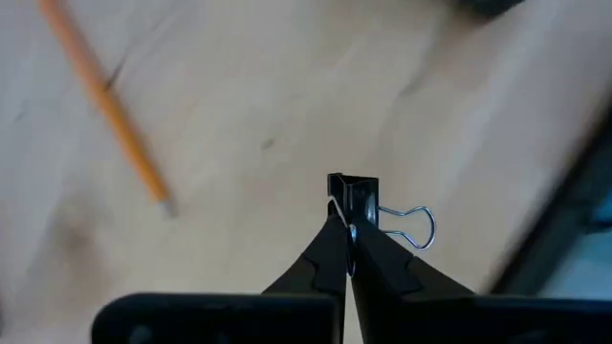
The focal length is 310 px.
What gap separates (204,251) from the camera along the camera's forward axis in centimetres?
17.4

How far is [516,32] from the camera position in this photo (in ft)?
0.50

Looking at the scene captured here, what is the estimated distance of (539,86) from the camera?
0.509ft

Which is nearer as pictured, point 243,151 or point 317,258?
point 317,258

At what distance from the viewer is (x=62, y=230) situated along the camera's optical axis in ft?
0.57

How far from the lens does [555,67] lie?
6.04 inches

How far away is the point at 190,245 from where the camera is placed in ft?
0.57

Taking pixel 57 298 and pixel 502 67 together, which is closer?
pixel 502 67

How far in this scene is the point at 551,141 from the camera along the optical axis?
159mm

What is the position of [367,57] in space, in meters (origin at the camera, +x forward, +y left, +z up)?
(0.156, -0.030, 0.059)

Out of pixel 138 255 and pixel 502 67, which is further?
pixel 138 255

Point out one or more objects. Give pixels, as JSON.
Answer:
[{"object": "tiny black clip", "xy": [354, 195]}]

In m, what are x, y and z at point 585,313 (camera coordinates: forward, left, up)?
(0.034, -0.031, -0.016)

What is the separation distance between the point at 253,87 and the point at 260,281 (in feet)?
0.35

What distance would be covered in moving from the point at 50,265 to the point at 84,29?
0.13 metres

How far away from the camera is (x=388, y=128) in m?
0.16

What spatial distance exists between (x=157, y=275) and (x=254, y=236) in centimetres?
6.2

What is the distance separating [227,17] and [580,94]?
0.18 m
